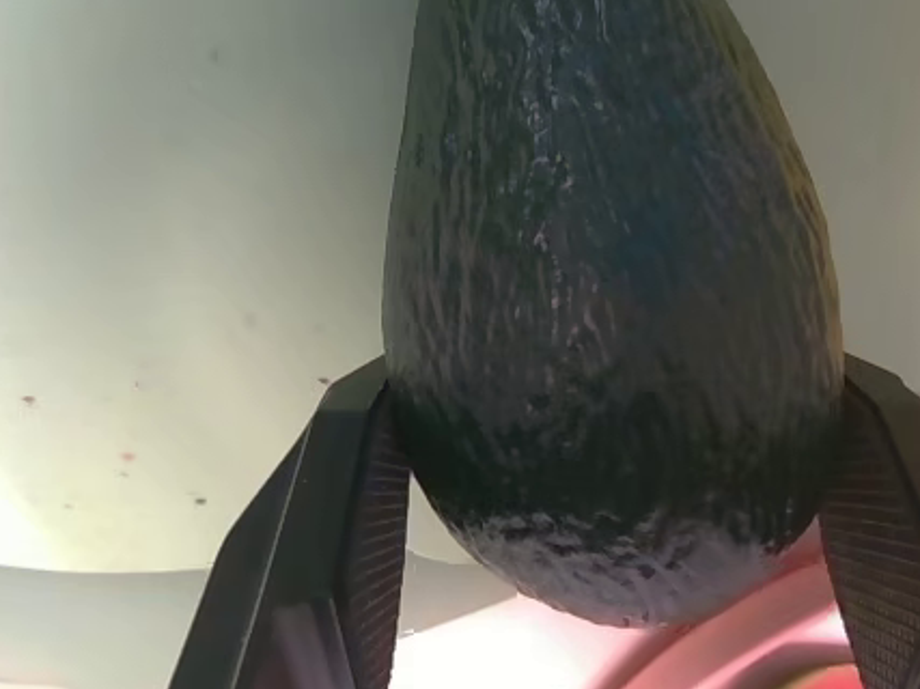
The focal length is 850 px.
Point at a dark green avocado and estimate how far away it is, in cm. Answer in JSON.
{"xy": [617, 343], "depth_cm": 8.7}
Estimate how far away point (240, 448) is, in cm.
14.6
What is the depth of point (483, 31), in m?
0.091
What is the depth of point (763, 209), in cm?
9.1
